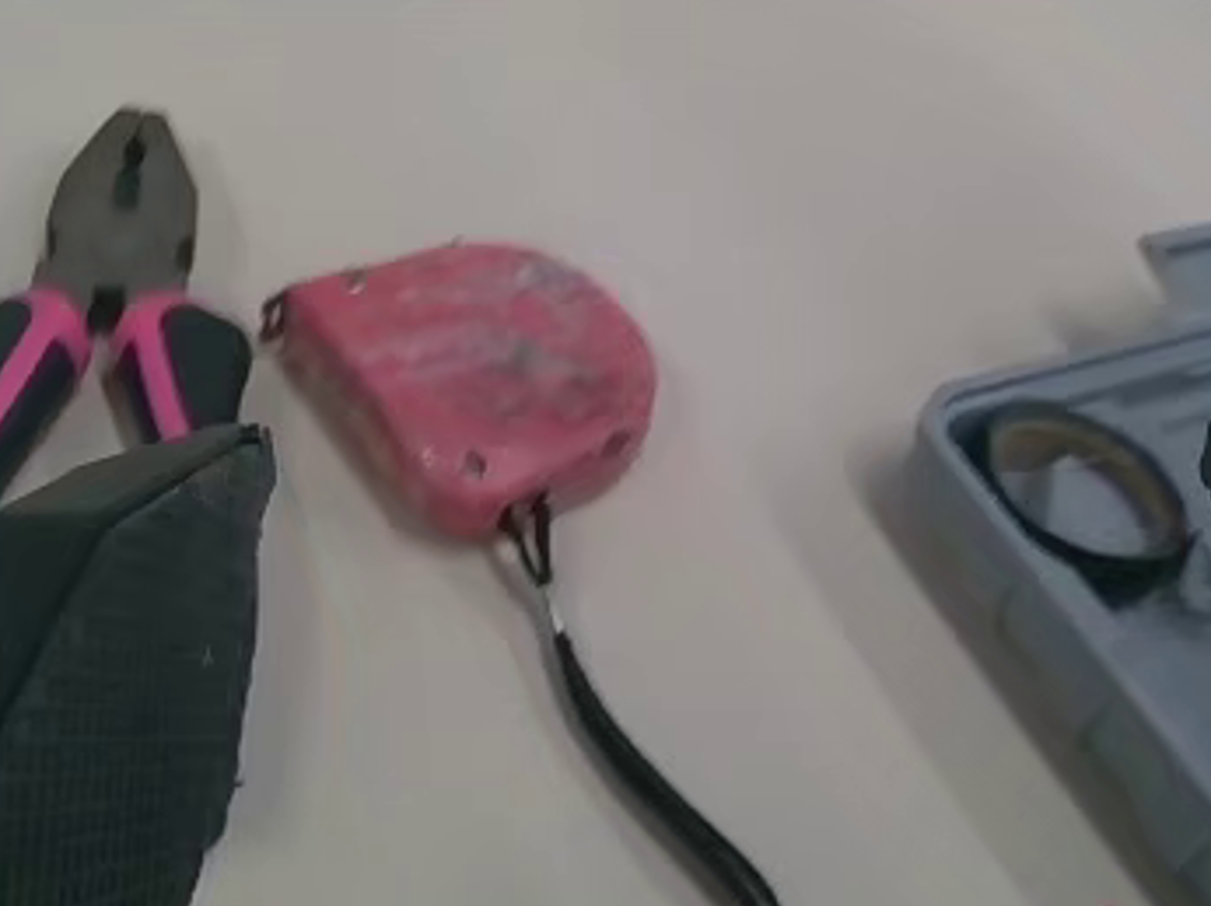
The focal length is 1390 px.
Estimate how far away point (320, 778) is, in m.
0.195
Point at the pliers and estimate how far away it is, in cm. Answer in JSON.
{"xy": [124, 204], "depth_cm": 25.1}
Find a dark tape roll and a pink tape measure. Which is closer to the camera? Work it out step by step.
Dark tape roll: at (1027, 432), depth ≈ 26.7 cm
Pink tape measure: at (484, 376), depth ≈ 24.0 cm
Comparison: 24.0 < 26.7
Closer: pink tape measure
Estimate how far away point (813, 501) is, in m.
0.259
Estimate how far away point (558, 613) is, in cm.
22.2
